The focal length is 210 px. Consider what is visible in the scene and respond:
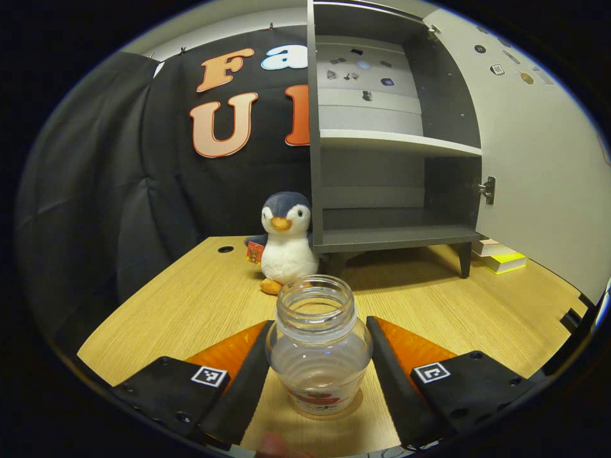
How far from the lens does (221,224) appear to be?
0.799 m

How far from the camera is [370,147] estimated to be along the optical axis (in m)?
0.390

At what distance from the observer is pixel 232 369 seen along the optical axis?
7.5cm

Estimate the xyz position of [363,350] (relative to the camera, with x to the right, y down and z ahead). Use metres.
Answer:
(0.034, 0.084, 0.098)

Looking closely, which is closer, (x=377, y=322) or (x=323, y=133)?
(x=377, y=322)

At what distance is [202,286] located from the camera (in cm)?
40.9

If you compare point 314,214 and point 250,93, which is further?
point 250,93

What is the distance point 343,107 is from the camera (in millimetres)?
496

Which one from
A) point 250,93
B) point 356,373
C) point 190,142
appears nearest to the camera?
point 356,373

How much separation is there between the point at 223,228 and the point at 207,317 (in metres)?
0.556

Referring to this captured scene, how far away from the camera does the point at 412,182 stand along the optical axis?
0.532m

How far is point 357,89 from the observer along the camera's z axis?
1.552 ft

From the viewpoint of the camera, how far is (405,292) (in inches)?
13.87

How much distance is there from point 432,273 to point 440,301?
11.8cm

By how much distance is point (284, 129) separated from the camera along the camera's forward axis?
65.4 centimetres

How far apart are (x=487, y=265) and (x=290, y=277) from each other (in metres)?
0.513

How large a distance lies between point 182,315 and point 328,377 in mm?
339

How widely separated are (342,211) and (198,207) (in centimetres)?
61.8

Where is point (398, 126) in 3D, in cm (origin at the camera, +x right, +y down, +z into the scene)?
(28.1, -36.5, 50.1)

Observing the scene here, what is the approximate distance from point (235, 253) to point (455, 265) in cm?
63.9

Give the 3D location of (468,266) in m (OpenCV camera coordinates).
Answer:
(0.366, 0.097, 0.339)

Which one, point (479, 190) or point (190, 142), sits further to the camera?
point (190, 142)

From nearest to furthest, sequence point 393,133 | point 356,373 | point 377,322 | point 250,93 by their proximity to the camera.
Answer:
1. point 356,373
2. point 377,322
3. point 393,133
4. point 250,93
